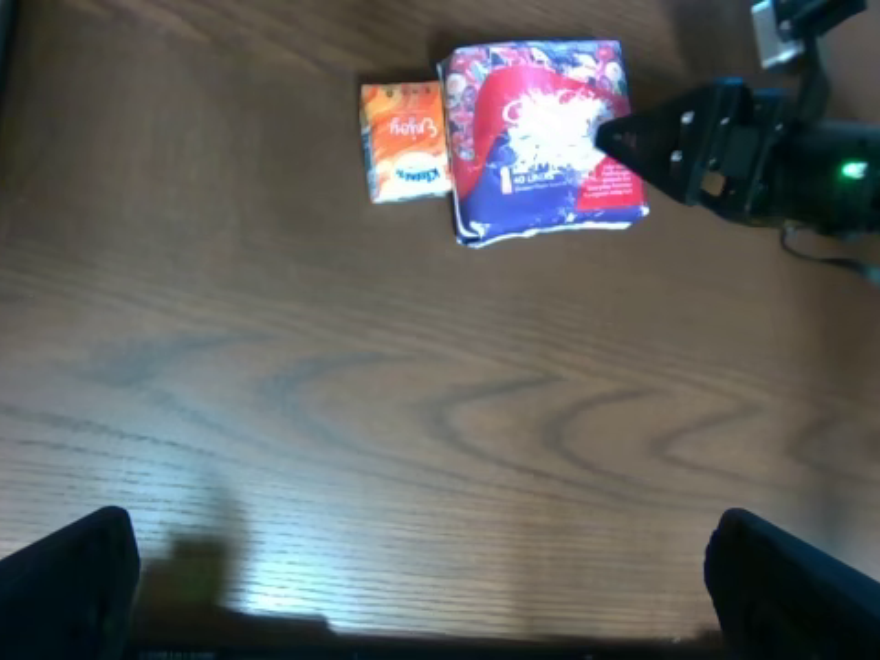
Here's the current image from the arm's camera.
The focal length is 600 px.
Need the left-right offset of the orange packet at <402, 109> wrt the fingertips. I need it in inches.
About 0.4 inches to the left.
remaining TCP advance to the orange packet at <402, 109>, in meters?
Roughly 0.343 meters.
